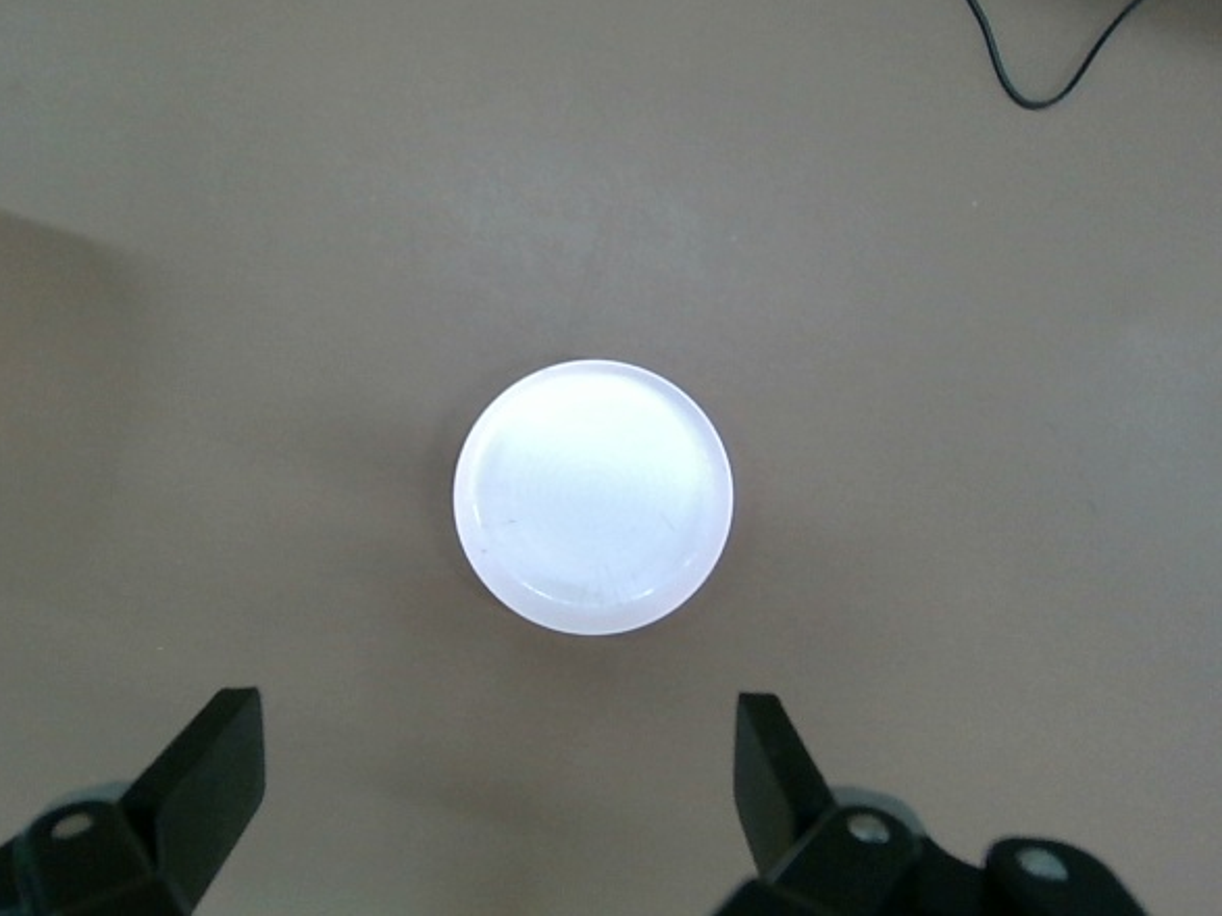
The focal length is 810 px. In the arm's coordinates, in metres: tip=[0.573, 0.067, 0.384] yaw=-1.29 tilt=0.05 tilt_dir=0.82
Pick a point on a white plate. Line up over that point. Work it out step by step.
White plate: at (594, 473)
Spot straight below the gripper: (554, 466)
Gap right in the picture: about 0.026 m
Gap up in the picture: about -0.006 m
Picture right, in the arm's axes = (cos(yaw), sin(yaw)) = (cos(-1.29), sin(-1.29)) = (0.277, -0.961)
Picture up, in the arm's axes = (-sin(yaw), cos(yaw)) = (0.961, 0.277)
Move = gap right * picture right + gap up * picture up = 0.026 * (0.277, -0.961) + (-0.006) * (0.961, 0.277) = (0.001, -0.027) m
Target = tip + move = (0.573, 0.067) + (0.001, -0.027) = (0.574, 0.040) m
Length of the move = sqrt(0.001^2 + (-0.027)^2) = 0.027 m
Lined up before the move (within 0.02 m)? 0.027 >= 0.02, so no
